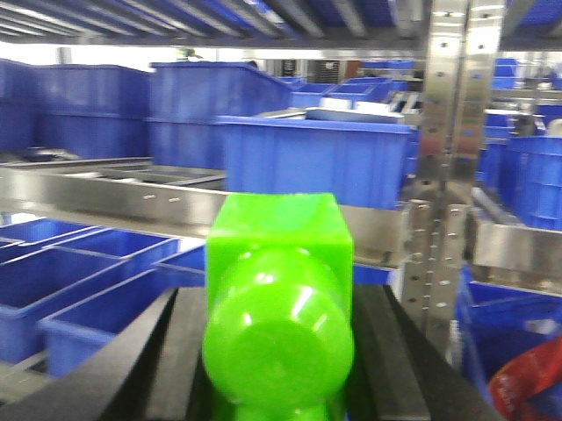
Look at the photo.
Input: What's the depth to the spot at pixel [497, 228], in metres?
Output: 0.743m or so.
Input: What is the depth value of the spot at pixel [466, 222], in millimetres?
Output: The camera is 781mm from the spot at pixel [466, 222].
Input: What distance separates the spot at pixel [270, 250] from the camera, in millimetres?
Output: About 91mm.
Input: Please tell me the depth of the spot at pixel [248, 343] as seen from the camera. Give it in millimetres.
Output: The depth is 79mm.
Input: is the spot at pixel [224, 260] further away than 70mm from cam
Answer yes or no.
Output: Yes.
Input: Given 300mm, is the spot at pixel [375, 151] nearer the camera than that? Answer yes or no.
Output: No.
